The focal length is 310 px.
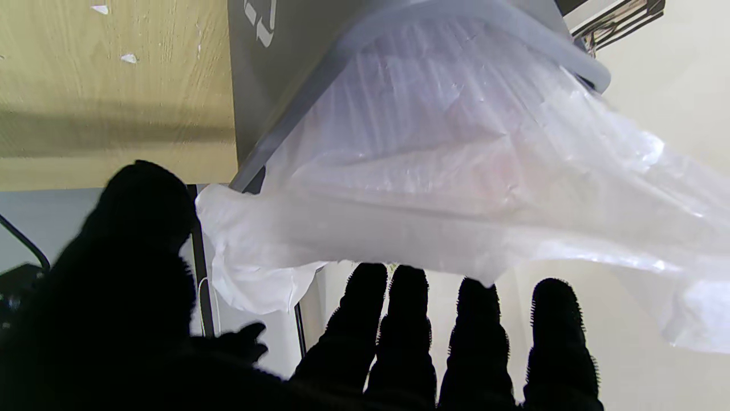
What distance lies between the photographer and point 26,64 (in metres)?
0.369

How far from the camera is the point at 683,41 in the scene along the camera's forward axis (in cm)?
31.9

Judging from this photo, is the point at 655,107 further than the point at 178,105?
No

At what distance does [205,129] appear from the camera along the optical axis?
0.608 metres

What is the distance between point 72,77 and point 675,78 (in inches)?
28.52

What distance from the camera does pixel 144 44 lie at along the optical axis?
0.381 metres

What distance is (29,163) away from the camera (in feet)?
1.923

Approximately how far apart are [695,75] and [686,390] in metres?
0.314

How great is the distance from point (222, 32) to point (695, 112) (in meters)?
0.538

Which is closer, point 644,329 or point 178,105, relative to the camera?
point 644,329

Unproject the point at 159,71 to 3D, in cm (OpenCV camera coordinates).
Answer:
(-29.2, -19.2, 43.1)

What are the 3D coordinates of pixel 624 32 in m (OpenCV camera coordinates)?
(0.302, -0.208, 0.362)

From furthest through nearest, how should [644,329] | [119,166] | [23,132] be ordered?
1. [119,166]
2. [23,132]
3. [644,329]

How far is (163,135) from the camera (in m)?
0.594

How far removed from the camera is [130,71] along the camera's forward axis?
1.375 feet

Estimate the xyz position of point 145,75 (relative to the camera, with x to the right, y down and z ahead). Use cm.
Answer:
(-31.4, -18.7, 43.2)

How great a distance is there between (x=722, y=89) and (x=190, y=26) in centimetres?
57.5

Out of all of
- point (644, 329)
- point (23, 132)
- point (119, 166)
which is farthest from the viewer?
point (119, 166)

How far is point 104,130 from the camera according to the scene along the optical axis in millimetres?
537

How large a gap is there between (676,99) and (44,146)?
92.8 centimetres

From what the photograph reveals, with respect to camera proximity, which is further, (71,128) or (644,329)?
(71,128)

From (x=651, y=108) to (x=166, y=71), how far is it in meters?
0.609

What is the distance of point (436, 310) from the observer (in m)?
0.525
